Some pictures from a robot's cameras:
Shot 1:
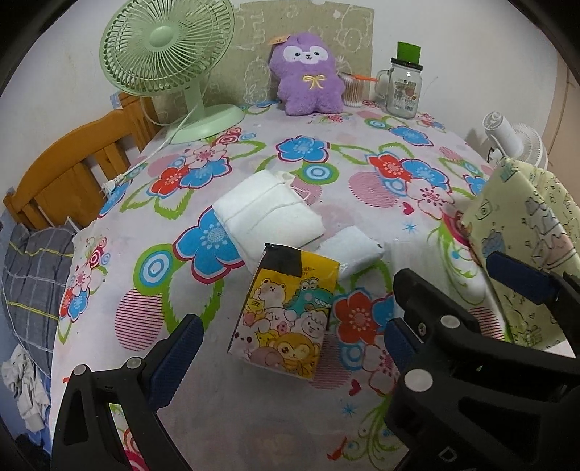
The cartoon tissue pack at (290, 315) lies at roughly 4.7 inches from the camera.
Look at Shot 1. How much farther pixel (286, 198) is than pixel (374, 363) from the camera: 2.2 inches.
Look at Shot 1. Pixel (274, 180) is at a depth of 7.7 inches.
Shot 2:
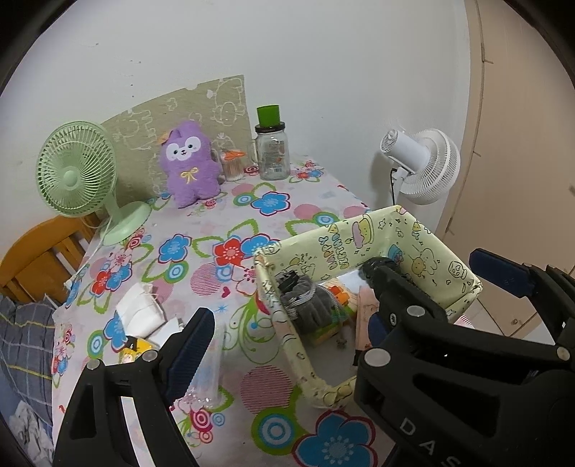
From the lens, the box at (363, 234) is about 10.1 inches away.
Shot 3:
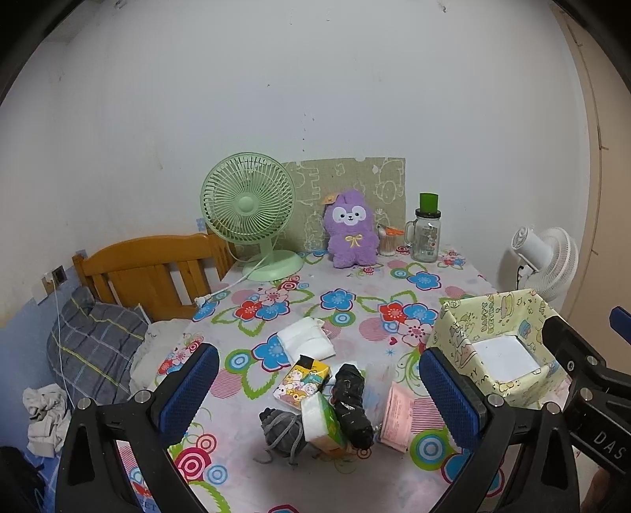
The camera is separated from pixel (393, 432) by 8.7 inches.
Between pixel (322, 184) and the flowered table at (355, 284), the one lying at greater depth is pixel (322, 184).
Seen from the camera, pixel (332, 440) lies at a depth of 7.6 inches.
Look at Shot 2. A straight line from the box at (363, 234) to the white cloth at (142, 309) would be 12.4 inches long.
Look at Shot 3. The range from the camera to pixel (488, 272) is 31.2 inches.
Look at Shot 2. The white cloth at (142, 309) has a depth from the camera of 10.1 inches.
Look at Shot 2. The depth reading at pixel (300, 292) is 8.0 inches.
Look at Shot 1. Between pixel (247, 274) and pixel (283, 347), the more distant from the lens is pixel (247, 274).
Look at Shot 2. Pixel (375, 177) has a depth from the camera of 32.4 inches.
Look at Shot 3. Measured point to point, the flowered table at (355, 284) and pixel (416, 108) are 22.1 inches apart.
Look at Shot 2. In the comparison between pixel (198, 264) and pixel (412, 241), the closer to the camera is pixel (412, 241).
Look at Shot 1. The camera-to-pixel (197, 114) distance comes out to 13.7 inches.
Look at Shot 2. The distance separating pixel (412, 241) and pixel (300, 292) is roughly 6.1 inches.
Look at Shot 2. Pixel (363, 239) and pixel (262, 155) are 13.8 inches apart.
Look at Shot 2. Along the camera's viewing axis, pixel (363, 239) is 10.2 inches out.
